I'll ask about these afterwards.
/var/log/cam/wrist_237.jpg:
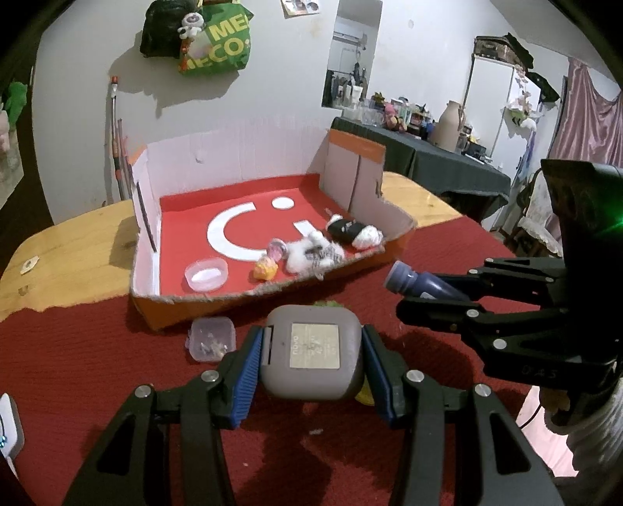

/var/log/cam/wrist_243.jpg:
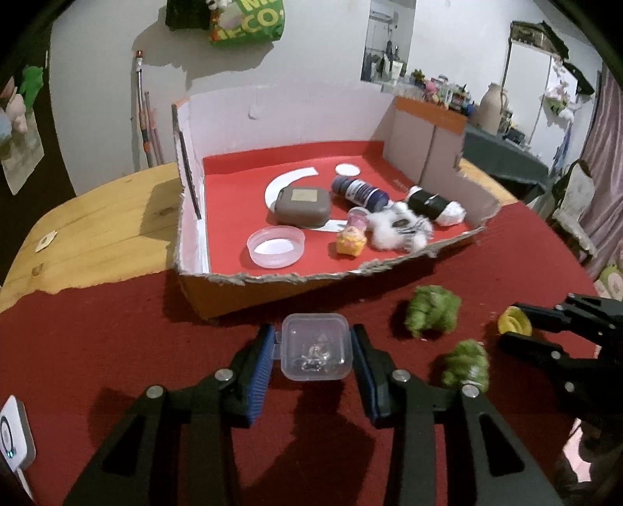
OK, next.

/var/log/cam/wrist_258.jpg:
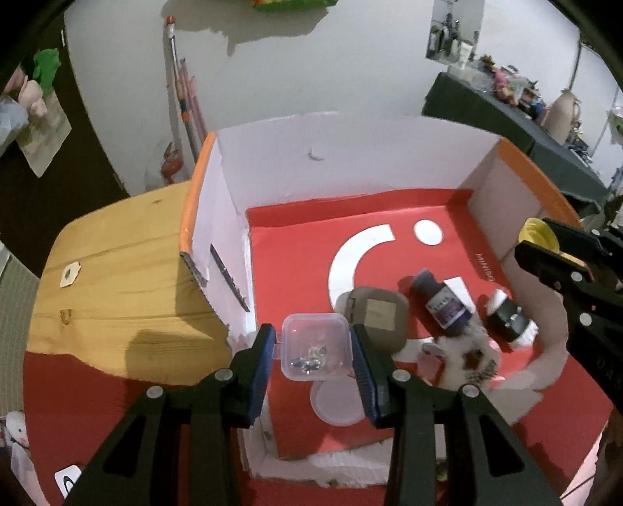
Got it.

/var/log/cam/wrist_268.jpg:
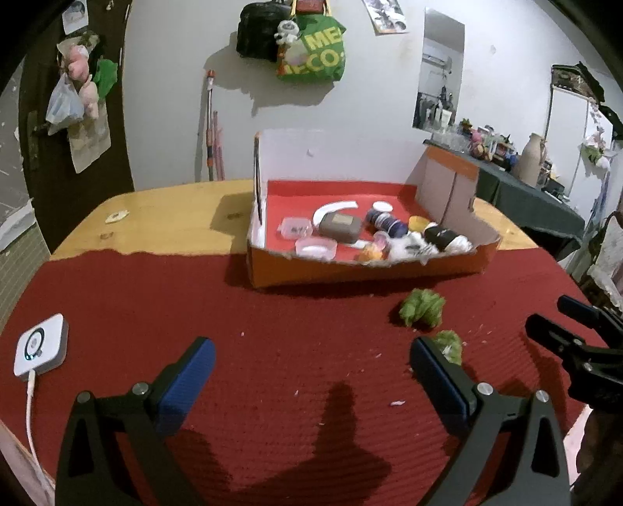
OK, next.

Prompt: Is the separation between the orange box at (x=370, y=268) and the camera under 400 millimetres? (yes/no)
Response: yes

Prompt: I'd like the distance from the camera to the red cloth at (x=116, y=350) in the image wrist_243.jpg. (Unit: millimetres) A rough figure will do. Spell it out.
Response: one hundred fifteen millimetres

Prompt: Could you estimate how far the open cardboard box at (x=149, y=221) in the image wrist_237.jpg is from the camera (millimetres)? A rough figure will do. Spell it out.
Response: two hundred twenty-five millimetres

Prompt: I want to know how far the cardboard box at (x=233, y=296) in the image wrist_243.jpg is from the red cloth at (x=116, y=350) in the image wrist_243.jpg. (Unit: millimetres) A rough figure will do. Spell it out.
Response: one hundred one millimetres

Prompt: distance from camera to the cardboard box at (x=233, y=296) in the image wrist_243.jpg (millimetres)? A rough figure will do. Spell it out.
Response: one hundred twenty millimetres

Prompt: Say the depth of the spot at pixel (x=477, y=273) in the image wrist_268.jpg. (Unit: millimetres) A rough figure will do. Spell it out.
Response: two hundred forty-eight millimetres

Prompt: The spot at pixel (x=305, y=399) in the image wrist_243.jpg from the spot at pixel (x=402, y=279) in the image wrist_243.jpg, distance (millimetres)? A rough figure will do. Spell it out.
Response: one hundred fourteen millimetres

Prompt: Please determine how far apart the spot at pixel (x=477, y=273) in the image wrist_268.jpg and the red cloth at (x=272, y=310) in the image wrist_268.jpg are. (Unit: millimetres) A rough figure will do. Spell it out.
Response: two hundred forty-eight millimetres

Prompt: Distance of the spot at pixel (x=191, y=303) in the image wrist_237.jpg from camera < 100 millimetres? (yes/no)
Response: no

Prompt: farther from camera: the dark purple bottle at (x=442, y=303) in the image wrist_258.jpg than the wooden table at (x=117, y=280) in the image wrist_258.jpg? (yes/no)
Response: no

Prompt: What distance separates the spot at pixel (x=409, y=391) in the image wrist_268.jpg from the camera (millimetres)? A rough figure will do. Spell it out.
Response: one hundred forty-one millimetres

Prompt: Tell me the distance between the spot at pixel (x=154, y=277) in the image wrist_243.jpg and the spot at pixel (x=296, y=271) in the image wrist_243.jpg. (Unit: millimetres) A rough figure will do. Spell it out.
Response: one hundred fourteen millimetres

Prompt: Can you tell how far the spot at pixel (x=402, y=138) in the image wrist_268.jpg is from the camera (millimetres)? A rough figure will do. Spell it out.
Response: one thousand one hundred eighty-eight millimetres

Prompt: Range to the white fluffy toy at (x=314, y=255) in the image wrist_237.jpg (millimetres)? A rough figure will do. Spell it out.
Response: two hundred thirty-three millimetres

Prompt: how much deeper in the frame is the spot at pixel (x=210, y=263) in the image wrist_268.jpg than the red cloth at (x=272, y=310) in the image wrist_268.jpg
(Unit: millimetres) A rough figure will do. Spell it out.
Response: forty-one millimetres

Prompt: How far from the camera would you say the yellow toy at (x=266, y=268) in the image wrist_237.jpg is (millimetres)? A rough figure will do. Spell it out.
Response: two hundred nine millimetres

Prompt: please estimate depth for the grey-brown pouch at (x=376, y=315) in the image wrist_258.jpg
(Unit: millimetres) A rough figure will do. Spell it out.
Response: one hundred sixty-four millimetres

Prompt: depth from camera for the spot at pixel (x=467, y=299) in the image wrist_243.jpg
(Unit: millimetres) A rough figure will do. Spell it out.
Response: one hundred sixty-five millimetres

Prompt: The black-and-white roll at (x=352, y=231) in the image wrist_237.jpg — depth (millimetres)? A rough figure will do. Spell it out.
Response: two hundred sixty-two millimetres

